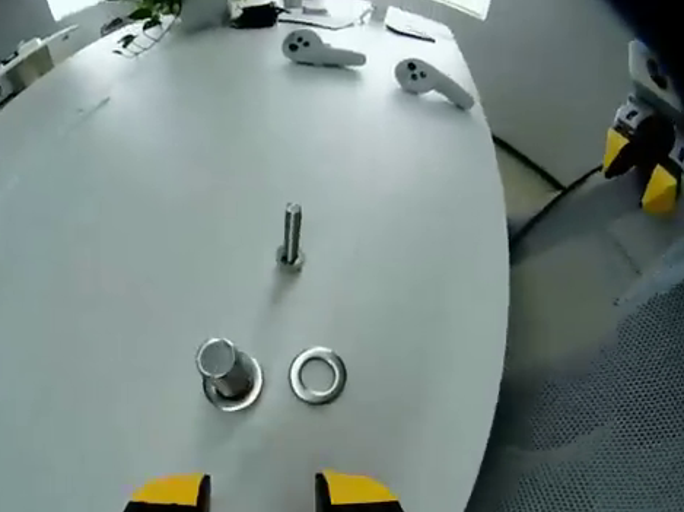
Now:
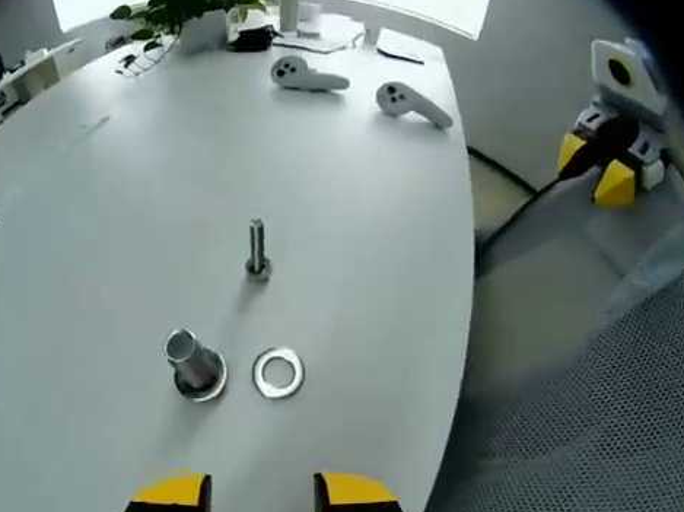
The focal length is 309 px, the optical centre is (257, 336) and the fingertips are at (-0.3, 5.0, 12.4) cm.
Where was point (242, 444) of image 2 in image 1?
[280, 453]
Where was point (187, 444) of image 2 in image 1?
[219, 455]
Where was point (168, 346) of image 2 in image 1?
[202, 358]
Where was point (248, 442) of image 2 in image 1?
[287, 451]
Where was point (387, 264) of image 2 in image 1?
[423, 252]
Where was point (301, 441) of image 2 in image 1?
[339, 444]
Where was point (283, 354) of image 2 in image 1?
[322, 354]
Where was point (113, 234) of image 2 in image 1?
[120, 222]
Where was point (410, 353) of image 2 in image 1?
[452, 349]
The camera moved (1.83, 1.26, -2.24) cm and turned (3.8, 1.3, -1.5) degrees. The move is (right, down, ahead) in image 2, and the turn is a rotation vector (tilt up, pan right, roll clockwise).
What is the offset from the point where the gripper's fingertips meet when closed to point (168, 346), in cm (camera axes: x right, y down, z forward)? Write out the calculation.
Same point in image 1: (202, 358)
Lens distortion: small
Corrected for the turn = (202, 358) rotated by (-3.8, -1.3, 1.5) degrees = (193, 377)
Shift in y = 377 - 346 = 31 px
Pixels from centre = 377 - 336 = 41 px
Depth = (focal length * move down - pixels from centre * move ahead) / shift = (309 * 1.26 - 41 * (-2.24)) / 31 = (389.34 - (-91.84)) / 31 = 481.18 / 31 = 15.5 cm
Right of the camera = (x - centre x) * depth / focal length = (168 - 257) * 15.5 / 309 = -4.5 cm
Down from the camera = (y - centre y) * depth / focal length = (346 - 336) * 15.5 / 309 = 0.5 cm
Offset = (right, down, depth) - fingertips = (-4.5, 0.5, 15.5) - (-0.3, 5.0, 12.4) = (-4.2, -4.5, 3.1) cm
Would the fingertips close on that exact spot? no
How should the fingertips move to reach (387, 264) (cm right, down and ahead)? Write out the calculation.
Same point in image 1: (423, 252)
Lens distortion: too large to triangulate
Estimated depth ≈ 24.9 cm
Right of the camera ≈ 11.4 cm
Down from the camera ≈ -6.3 cm
Offset = (right, down, depth) - fingertips = (11.4, -6.3, 24.9) - (-0.3, 5.0, 12.4) = (11.7, -11.3, 12.5) cm
Would the fingertips close on that exact spot? no
